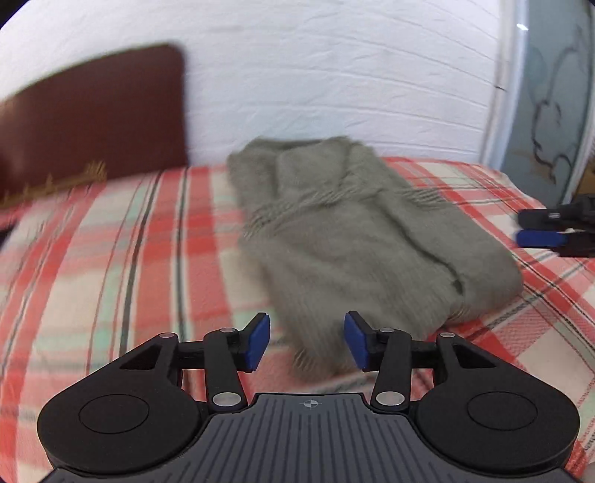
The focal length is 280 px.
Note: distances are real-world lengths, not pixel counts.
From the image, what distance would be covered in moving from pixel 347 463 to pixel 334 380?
0.140 m

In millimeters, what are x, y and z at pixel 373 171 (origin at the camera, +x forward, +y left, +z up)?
(395, -98, 120)

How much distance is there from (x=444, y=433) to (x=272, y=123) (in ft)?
1.779

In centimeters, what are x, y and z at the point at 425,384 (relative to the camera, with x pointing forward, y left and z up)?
(16.5, -8.1, -9.2)

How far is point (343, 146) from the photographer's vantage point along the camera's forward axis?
1.598ft

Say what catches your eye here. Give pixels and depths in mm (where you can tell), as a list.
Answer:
- folded grey-green striped shirt (357,238): 239 mm
- red plaid bed cover (112,268): 241 mm
- white brick wall (335,74): 469 mm
- dark brown headboard (93,123): 350 mm
- grey-blue door (554,93)

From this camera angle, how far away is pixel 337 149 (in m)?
0.478

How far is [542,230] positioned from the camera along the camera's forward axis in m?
0.171

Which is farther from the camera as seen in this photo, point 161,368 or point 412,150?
point 412,150

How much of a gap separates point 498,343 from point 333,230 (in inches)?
7.23

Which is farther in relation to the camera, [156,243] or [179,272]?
[156,243]

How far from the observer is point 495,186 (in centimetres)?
50.8

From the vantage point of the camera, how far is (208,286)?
0.237 metres

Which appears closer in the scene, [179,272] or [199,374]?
[199,374]

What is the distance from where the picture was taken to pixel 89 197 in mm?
364

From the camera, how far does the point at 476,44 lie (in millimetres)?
477

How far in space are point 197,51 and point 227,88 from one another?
3.74 inches

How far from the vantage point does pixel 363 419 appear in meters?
0.053
